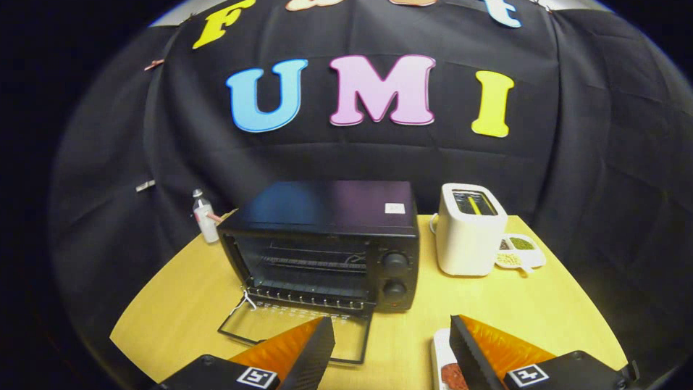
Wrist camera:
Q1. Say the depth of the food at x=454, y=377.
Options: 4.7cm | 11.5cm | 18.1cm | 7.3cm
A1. 18.1cm

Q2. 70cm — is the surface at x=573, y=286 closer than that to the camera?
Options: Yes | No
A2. Yes

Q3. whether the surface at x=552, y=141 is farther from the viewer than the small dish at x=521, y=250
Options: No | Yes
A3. Yes

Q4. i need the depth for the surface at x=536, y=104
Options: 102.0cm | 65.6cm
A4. 65.6cm

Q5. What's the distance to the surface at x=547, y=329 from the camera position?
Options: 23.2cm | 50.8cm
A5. 23.2cm

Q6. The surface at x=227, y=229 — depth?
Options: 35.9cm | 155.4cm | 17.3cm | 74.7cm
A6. 35.9cm

